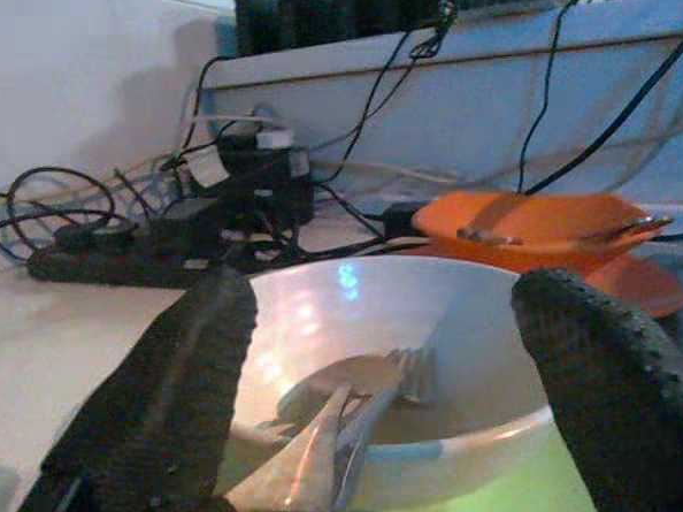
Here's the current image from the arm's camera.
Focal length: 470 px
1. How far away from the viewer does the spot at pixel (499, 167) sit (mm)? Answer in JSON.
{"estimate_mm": 528}
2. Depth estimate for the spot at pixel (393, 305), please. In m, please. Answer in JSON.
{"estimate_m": 0.26}
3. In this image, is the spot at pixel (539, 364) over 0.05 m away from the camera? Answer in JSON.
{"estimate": true}
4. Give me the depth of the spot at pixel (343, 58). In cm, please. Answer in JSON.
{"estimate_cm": 59}
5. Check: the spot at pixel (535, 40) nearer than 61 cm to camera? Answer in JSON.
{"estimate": true}
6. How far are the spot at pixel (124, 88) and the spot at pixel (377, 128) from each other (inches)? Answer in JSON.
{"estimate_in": 14}
